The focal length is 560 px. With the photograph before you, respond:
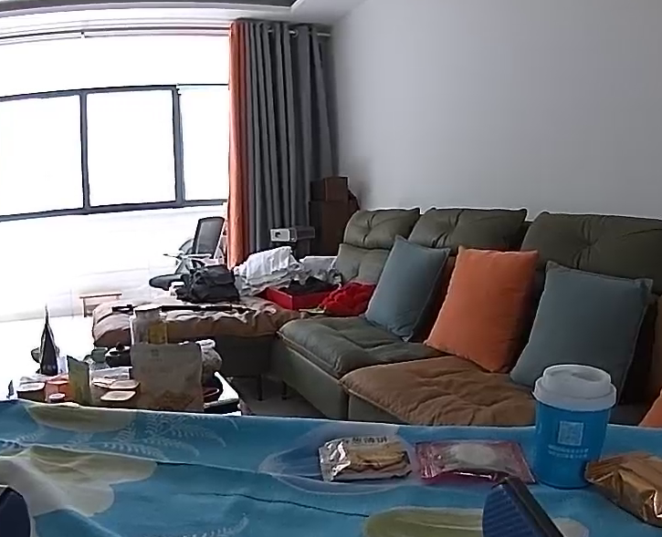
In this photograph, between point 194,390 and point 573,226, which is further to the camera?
point 573,226

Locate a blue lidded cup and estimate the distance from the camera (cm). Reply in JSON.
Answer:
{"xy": [574, 425], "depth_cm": 33.0}

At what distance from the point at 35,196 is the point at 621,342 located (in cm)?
455.2

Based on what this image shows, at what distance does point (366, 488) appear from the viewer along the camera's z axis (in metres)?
0.344

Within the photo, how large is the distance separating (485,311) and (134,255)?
3.685 metres

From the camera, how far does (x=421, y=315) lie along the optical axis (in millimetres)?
2126

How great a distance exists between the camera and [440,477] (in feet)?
1.176

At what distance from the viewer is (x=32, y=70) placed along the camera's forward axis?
3.971 meters

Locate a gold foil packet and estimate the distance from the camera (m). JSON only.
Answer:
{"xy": [661, 493], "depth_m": 0.280}

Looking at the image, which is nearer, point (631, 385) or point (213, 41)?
point (631, 385)

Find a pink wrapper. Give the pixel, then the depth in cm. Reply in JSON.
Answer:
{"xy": [474, 461], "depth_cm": 37.5}

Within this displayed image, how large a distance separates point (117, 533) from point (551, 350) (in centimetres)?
138.5

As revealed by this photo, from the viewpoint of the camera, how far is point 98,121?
453.1 centimetres

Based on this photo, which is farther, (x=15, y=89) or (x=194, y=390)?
(x=15, y=89)

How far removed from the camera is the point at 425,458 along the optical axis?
0.385 m

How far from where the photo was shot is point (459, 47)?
8.252 ft

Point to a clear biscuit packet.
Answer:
[364,459]

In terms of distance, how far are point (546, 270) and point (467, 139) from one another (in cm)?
104.3

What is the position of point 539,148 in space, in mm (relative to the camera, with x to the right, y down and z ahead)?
(822, -483, 2071)

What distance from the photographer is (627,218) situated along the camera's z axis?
60.86 inches

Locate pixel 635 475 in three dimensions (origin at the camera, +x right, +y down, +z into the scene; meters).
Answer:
(0.200, 0.124, 0.305)
